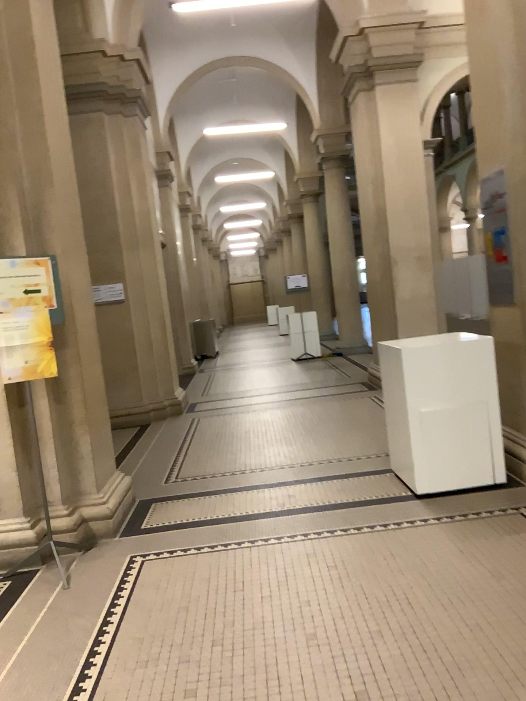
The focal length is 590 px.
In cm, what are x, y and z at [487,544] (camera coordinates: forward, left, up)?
(307, -117, -103)

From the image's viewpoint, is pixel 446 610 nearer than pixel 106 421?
Yes

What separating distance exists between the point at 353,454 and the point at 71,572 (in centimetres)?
246

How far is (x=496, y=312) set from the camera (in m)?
4.28

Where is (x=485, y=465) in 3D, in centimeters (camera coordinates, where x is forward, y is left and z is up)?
(387, -145, -77)

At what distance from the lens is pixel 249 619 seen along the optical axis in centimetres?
261

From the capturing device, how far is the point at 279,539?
3.43 meters

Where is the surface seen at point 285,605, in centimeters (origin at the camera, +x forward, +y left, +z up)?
(269, -10, -118)

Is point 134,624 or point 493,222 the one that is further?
point 493,222

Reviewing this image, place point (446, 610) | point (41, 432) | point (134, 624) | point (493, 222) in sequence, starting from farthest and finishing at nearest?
1. point (493, 222)
2. point (41, 432)
3. point (134, 624)
4. point (446, 610)

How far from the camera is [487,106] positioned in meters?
3.92

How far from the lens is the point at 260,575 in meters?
3.01

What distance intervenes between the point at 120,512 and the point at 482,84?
376 centimetres

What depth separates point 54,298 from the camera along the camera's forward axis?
3.66 metres

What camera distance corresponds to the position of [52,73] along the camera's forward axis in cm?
371

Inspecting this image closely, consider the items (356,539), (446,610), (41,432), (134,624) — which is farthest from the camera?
(41,432)

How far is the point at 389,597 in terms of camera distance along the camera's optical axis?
8.75ft

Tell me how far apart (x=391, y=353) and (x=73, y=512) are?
2274 millimetres

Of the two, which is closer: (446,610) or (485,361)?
(446,610)

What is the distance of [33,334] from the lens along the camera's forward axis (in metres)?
3.35

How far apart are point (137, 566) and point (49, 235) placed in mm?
2084

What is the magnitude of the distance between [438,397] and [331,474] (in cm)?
113

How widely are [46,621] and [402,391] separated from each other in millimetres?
2432
